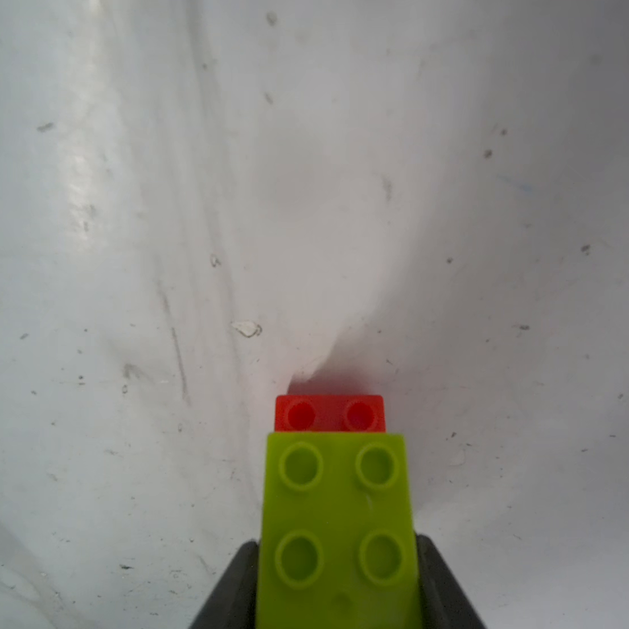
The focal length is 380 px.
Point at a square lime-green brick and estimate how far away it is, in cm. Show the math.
Pixel: (340, 603)
Edge pixels: (259, 557), (416, 557)
Span in pixels = 416 - 259 = 157 px
Actual span ≈ 3.1 cm
Distance from the camera = focal length × actual span / span in pixels = 380 × 3.1 / 157 = 7.5 cm
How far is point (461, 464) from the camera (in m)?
0.15
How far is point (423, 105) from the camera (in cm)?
7.3
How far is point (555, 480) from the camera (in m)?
0.15
